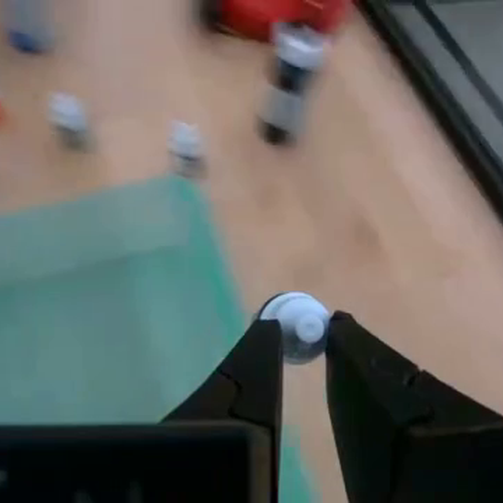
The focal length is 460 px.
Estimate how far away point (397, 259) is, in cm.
34.4
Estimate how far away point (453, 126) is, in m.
0.41
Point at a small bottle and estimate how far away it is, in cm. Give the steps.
Location: (67, 112)
Edges: (62, 93), (76, 149)
Apparent size = √((76 − 62)² + (149 − 93)²) = 58 px
Physical size ≈ 4.2 cm
Depth = focal length × physical size ÷ apparent size = 460 × 4.2 ÷ 58 = 33.3 cm
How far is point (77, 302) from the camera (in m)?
0.30
